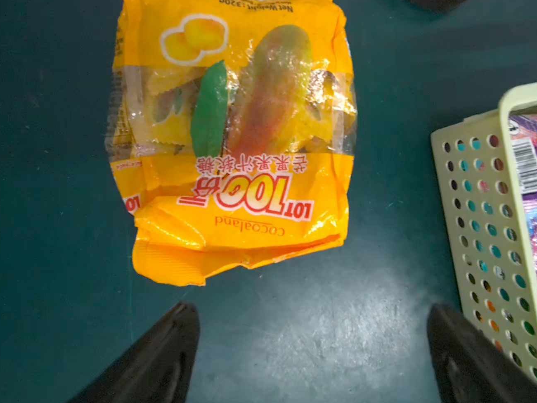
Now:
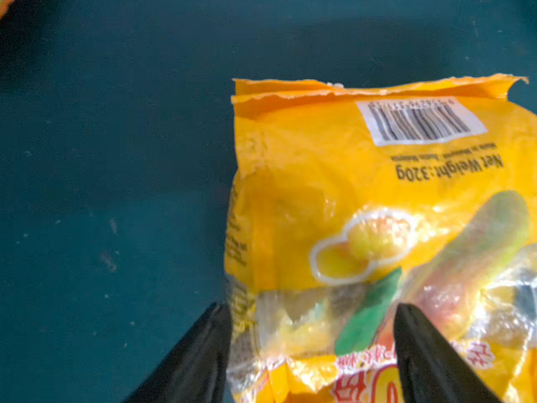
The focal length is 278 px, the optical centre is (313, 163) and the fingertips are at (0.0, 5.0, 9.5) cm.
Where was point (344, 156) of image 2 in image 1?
out of view
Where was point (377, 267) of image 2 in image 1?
[206, 56]
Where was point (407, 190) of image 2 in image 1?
[223, 8]
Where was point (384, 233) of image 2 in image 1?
[208, 29]
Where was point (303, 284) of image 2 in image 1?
[157, 62]
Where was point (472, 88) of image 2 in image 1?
out of view
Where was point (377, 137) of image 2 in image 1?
out of view
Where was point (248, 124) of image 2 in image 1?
out of view
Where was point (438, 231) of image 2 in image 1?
[246, 39]
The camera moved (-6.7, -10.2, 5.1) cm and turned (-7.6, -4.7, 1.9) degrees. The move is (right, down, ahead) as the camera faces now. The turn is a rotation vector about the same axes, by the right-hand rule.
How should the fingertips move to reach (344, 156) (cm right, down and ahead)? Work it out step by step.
In image 1: out of view, so can't triangulate
Estimated depth ≈ 8.6 cm
Right of the camera = (x − centre x) × depth ÷ focal length = (344 − 313) × 8.6 ÷ 278 = 1.0 cm
Down from the camera = (y − centre y) × depth ÷ focal length = (156 − 163) × 8.6 ÷ 278 = -0.2 cm
Offset = (right, down, depth) − fingertips = (1.0, -0.2, 8.6) − (0.0, 5.0, 9.5) = (1.0, -5.2, -0.9) cm
Between the fingers? no
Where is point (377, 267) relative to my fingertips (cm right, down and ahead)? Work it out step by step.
In image 1: (206, 56)
Lens distortion: small
Without the rotation = (206, 56) rotated by (7.6, 4.7, -1.9) degrees = (222, 18)
Parallax in y = 18 − 267 = -249 px
Pixels from centre = 18 − 163 = -145 px
Depth = (focal length × move down − pixels from centre × move ahead) ÷ parallax = (278 × (-10.2) − (-145) × 5.1) ÷ (-249) = (-2835.6 − (-739.5)) ÷ (-249) = -2096.1 ÷ (-249) = 8.4 cm
Right of the camera ≈ 1.9 cm
Down from the camera ≈ 3.0 cm
Offset = (right, down, depth) − fingertips = (1.9, 3.0, 8.4) − (0.0, 5.0, 9.5) = (1.9, -2.0, -1.1) cm
Between the fingers? no
